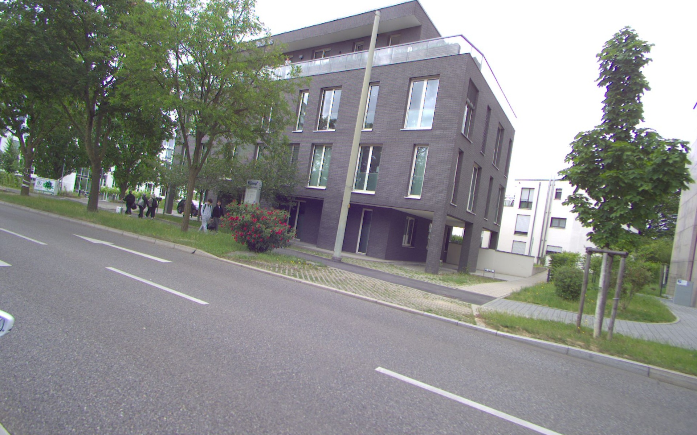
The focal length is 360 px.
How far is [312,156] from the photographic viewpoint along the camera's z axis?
893 inches

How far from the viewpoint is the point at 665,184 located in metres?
6.38

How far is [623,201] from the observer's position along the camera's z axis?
685 centimetres

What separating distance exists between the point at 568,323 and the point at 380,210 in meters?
13.5

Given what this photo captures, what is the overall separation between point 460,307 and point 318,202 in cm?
1607

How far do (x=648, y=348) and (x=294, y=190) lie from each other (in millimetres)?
19250

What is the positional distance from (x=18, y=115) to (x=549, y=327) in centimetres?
3108

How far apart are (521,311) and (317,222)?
15643mm

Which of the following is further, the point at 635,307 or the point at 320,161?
the point at 320,161

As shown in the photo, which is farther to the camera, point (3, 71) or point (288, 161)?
point (288, 161)

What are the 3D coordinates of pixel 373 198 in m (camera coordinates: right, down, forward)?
(1.27, -1.49, 19.58)

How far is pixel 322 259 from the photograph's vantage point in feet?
48.4

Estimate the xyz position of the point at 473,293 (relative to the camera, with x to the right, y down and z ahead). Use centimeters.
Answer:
(403, 208, 1165)

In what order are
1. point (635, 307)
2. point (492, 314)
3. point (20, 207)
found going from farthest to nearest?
1. point (20, 207)
2. point (635, 307)
3. point (492, 314)

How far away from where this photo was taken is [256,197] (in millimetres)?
18965

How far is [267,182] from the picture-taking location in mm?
19306

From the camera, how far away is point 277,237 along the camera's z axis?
11755 millimetres

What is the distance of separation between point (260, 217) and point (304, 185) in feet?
36.3

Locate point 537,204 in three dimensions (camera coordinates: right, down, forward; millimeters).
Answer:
(19874, -2312, 38101)

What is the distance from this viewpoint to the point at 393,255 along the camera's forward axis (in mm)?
21252

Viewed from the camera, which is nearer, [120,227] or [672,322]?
[672,322]

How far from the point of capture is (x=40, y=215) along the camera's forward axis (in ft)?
51.2

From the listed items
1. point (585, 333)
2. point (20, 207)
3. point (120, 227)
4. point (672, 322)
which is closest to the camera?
point (585, 333)
